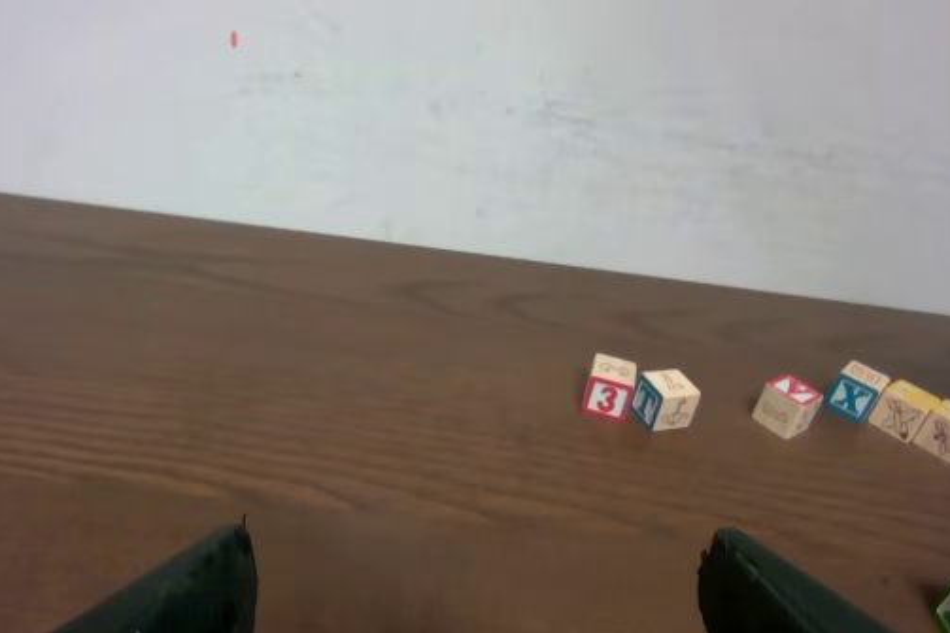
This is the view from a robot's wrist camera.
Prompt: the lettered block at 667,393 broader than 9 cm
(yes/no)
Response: No

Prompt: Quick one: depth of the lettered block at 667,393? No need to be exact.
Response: 0.39 m

